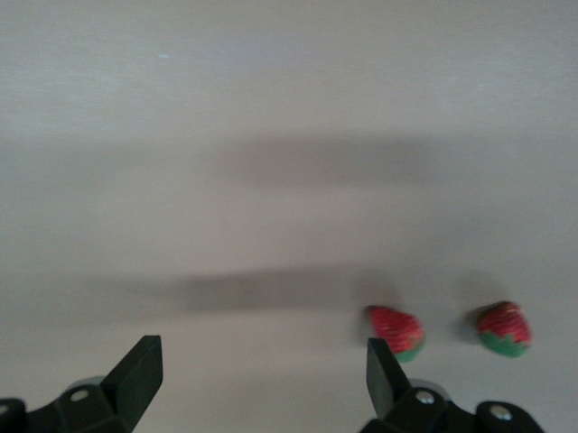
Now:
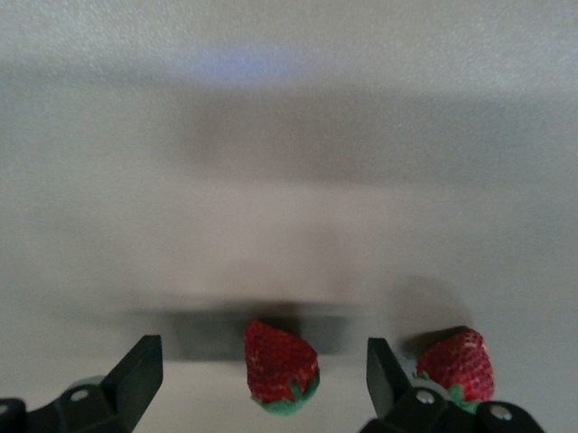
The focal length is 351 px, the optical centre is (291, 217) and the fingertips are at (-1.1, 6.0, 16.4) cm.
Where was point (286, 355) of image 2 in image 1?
[404, 323]
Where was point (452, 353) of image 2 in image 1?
[501, 315]
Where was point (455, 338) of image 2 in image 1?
[500, 308]
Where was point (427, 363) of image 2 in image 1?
[486, 324]
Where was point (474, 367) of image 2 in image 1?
[517, 322]
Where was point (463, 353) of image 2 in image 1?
[508, 315]
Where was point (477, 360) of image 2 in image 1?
[518, 318]
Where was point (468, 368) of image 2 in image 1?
[513, 323]
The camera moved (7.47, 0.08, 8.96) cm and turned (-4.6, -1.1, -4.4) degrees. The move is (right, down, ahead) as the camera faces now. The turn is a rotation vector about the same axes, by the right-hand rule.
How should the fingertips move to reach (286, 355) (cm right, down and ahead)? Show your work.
Match in image 1: (404, 323)
Lens distortion: small
With the camera's turn undone = (404, 323) rotated by (4.6, 1.1, 4.4) degrees = (402, 302)
Shift in x = 402 - 286 = 116 px
Pixels from centre = 402 - 291 = 111 px
Depth = (focal length * move right - pixels from centre * move ahead) / shift = (351 * 7.47 - 111 * 8.96) / 116 = (2621.97 - 994.56) / 116 = 1627.41 / 116 = 14.0 cm
Right of the camera = (x - centre x) * depth / focal length = (286 - 291) * 14.0 / 351 = -0.2 cm
Down from the camera = (y - centre y) * depth / focal length = (355 - 217) * 14.0 / 351 = 5.5 cm
Offset = (right, down, depth) - fingertips = (-0.2, 5.5, 14.0) - (-1.1, 6.0, 16.4) = (0.9, -0.5, -2.4) cm
Would the fingertips close on that exact spot? yes
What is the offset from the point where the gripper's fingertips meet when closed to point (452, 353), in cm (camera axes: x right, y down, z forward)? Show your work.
Match in image 1: (501, 315)
Lens distortion: small
With the camera's turn undone = (501, 315) rotated by (4.6, 1.1, 4.4) degrees = (499, 302)
Shift in y = 302 - 353 = -51 px
Pixels from centre = 302 - 217 = 85 px
Depth = (focal length * move down - pixels from centre * move ahead) / shift = (351 * 0.08 - 85 * 8.96) / (-51) = (28.08 - 761.6) / (-51) = -733.52 / (-51) = 14.4 cm
Right of the camera = (x - centre x) * depth / focal length = (452 - 291) * 14.4 / 351 = 6.6 cm
Down from the camera = (y - centre y) * depth / focal length = (353 - 217) * 14.4 / 351 = 5.6 cm
Offset = (right, down, depth) - fingertips = (6.6, 5.6, 14.4) - (-1.1, 6.0, 16.4) = (7.7, -0.4, -2.0) cm
Would the fingertips close on that exact spot? no
